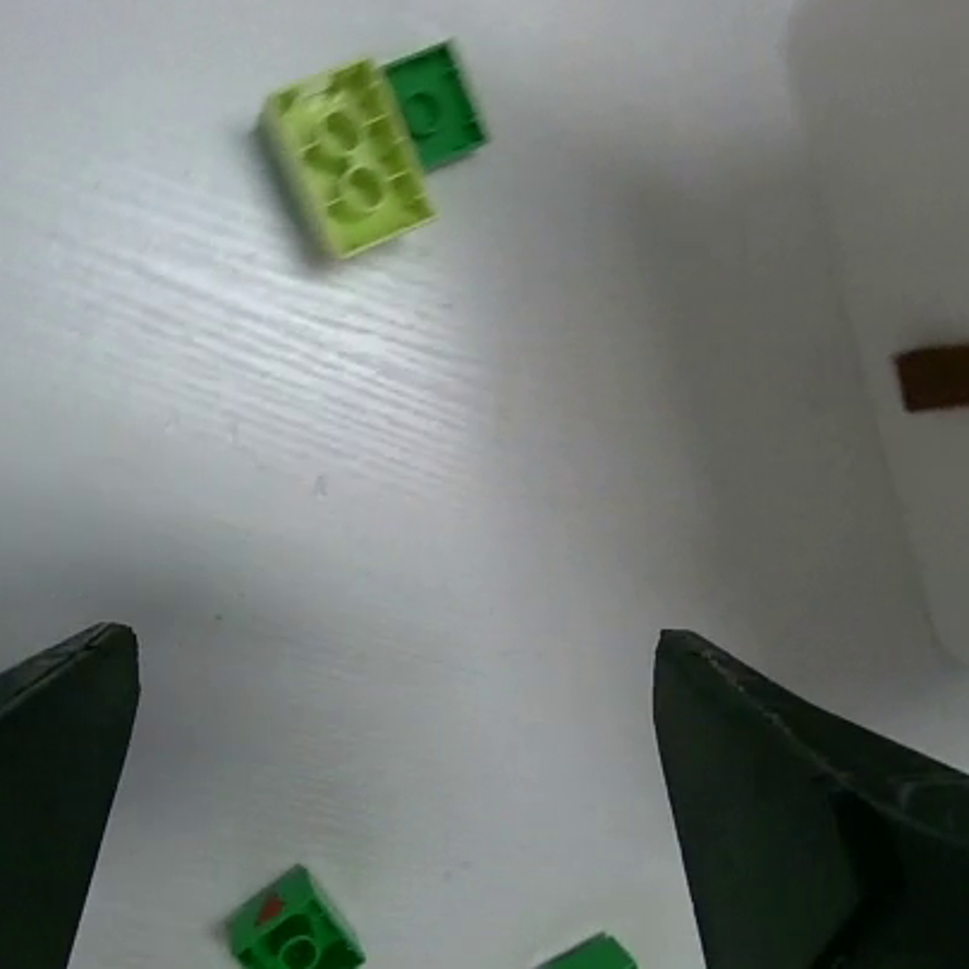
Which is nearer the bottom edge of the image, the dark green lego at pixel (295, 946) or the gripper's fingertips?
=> the dark green lego at pixel (295, 946)
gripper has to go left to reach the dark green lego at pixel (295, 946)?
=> yes
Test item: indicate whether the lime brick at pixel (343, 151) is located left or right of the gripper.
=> left
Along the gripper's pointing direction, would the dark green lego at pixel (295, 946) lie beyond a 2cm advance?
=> no
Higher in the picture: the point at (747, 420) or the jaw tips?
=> the point at (747, 420)
